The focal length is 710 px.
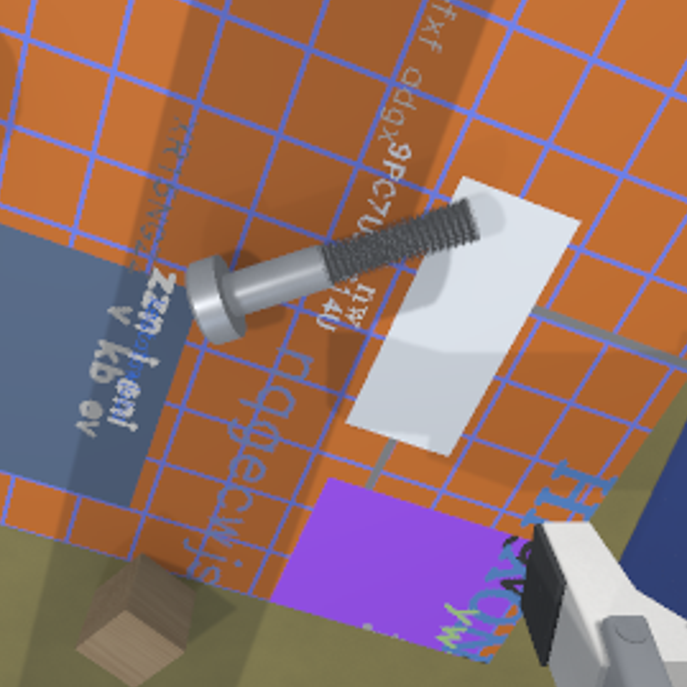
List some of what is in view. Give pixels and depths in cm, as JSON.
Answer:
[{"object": "bolt", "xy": [315, 269], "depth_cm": 23.5}, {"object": "cube", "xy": [136, 621], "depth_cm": 28.8}]

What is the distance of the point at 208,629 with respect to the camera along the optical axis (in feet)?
1.108

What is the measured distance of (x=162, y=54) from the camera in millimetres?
224

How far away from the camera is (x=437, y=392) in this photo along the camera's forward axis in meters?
0.285

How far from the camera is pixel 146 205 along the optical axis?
245mm

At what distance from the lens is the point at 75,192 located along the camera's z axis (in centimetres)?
24.2

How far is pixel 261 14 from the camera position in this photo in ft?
0.722

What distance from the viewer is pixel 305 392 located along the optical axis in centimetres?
28.2
